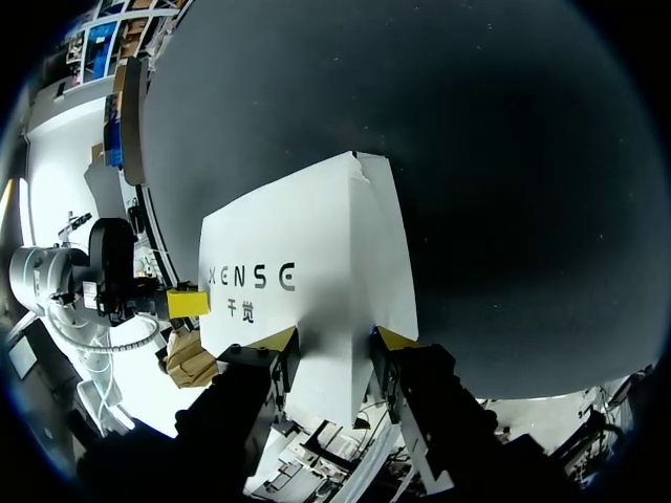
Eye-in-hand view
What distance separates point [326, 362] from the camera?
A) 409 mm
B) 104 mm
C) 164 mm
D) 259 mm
B)

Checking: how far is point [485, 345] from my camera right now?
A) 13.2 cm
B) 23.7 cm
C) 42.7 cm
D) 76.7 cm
A)

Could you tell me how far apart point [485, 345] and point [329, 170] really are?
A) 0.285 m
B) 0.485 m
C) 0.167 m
C)

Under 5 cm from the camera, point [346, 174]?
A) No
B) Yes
A)

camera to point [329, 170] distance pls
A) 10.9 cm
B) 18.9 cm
A)

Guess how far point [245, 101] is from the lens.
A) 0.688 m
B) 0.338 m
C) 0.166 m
C)

